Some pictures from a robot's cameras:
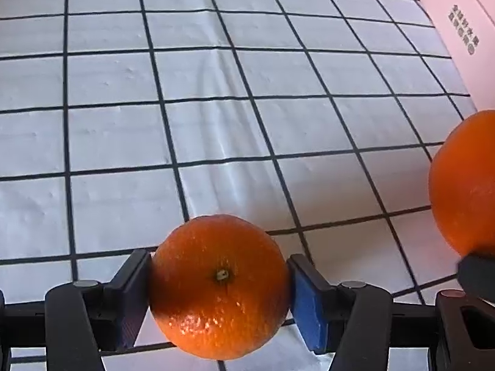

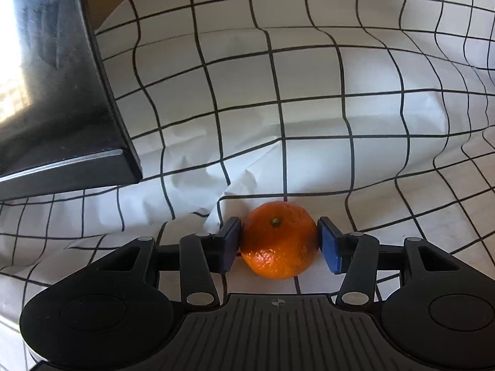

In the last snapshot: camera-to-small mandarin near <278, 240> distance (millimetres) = 122
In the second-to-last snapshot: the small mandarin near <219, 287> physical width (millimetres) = 41
